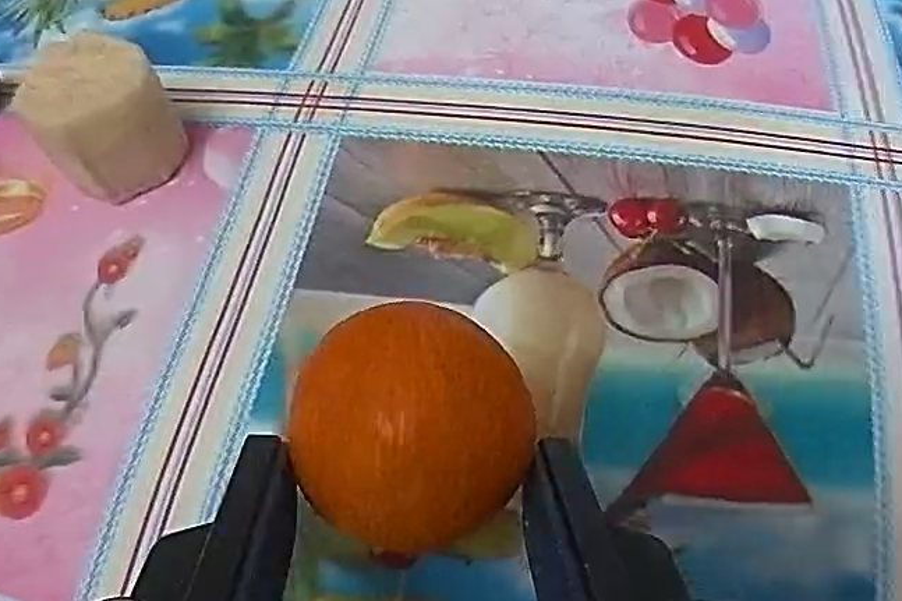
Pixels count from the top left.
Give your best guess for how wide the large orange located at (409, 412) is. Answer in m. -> ~0.034 m
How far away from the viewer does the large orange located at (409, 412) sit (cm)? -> ~10.9 cm
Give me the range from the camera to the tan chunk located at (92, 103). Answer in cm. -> ~18.2 cm
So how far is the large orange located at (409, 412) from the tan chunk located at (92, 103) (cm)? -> ~11.4 cm
